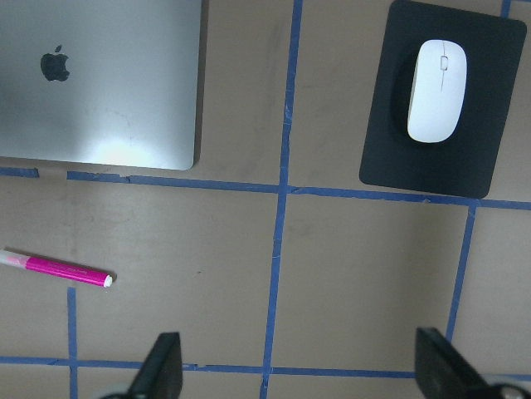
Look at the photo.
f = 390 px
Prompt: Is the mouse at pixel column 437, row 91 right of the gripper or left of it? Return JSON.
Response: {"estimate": "right"}

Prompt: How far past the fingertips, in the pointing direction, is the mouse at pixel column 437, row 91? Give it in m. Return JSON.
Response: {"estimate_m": 0.283}

